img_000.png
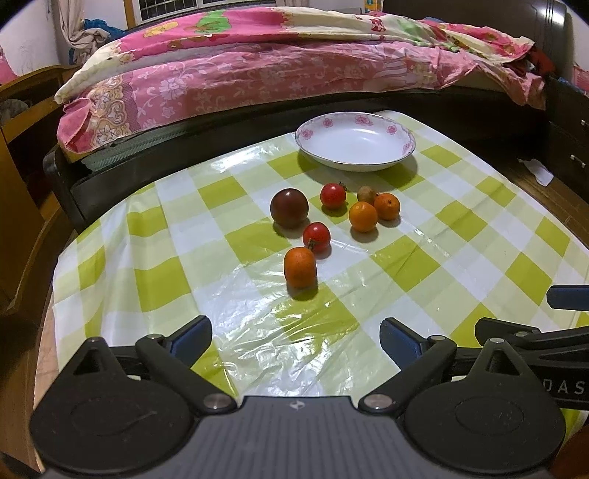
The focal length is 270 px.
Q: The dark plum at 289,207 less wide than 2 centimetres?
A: no
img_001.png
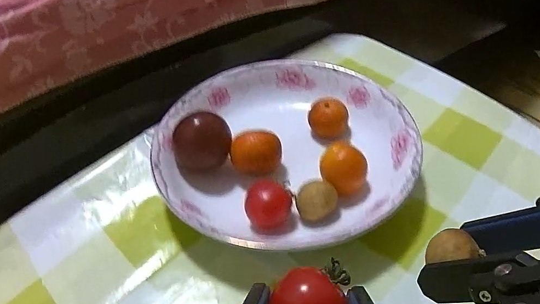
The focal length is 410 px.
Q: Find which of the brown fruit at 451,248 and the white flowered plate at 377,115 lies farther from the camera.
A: the white flowered plate
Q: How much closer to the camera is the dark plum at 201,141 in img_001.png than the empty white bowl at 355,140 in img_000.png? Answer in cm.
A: 16.4 centimetres
